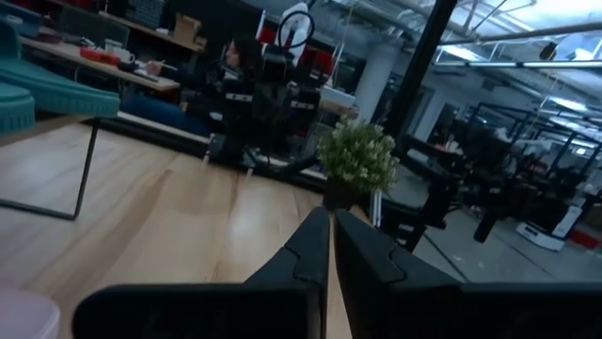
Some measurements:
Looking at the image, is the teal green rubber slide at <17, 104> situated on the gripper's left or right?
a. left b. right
a
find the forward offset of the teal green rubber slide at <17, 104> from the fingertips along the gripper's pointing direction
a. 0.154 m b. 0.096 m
b
